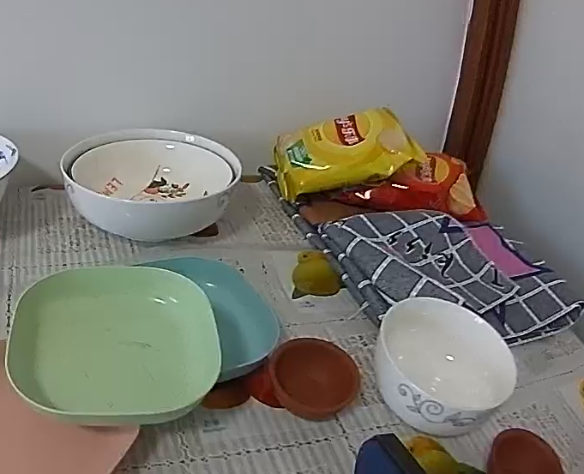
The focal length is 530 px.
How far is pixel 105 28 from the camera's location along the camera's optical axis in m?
0.567

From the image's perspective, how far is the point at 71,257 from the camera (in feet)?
1.622

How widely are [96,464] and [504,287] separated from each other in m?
0.454

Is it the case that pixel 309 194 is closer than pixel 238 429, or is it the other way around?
pixel 238 429

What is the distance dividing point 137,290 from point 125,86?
1.077 feet

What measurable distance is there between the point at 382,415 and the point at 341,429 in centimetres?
4.1

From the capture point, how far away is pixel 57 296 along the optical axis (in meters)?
0.371

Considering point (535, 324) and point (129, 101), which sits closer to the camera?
point (535, 324)

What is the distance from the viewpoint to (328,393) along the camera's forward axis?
403mm

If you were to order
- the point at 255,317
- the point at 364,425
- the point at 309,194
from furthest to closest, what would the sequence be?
the point at 309,194
the point at 255,317
the point at 364,425

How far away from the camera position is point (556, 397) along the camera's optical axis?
470 millimetres

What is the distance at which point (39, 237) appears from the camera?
0.512 m

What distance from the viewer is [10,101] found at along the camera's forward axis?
554mm

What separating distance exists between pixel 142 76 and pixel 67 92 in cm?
9.5

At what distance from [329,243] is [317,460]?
257mm

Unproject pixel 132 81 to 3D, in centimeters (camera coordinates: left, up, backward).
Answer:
(18.8, 19.7, -61.3)

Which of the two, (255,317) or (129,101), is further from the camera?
(129,101)

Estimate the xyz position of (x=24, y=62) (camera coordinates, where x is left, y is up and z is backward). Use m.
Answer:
(0.301, 0.216, -0.541)

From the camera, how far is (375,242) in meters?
0.550

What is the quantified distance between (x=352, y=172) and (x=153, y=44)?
0.938 feet

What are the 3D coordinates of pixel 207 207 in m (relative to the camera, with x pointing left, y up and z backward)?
(0.083, 0.029, -0.513)

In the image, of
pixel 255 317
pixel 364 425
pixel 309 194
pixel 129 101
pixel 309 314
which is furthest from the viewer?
pixel 309 194

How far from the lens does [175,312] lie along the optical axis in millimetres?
388
